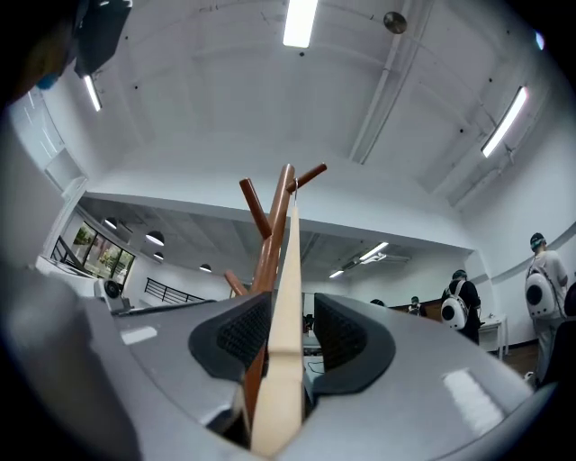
- the point at 328,289 depth from viewpoint: 6.0 metres
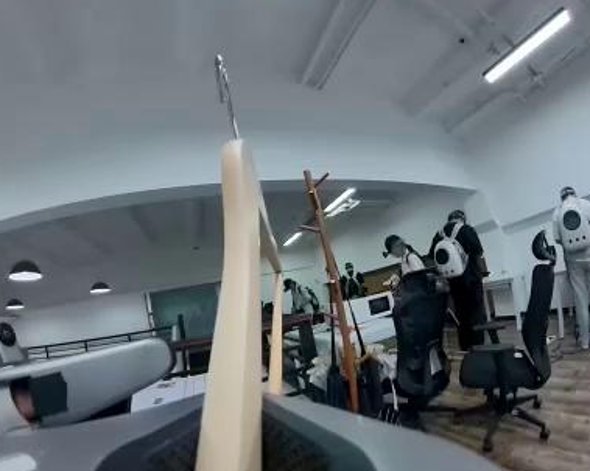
- the point at 363,355 depth from viewpoint: 0.9 metres
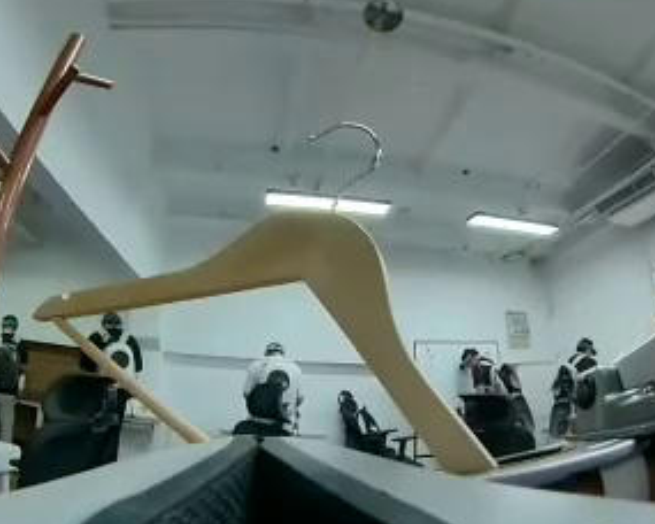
- the point at 233,168 depth from viewpoint: 3.3 metres
